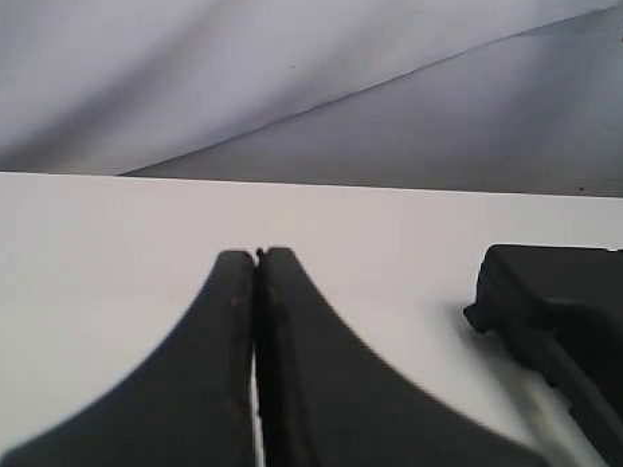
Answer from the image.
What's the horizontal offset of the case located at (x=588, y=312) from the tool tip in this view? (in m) That's 0.221 m right.
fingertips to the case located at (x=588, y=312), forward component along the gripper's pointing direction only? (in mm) About 272 mm, forward only.
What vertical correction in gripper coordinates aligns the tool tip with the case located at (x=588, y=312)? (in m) Shift 0.183 m down.
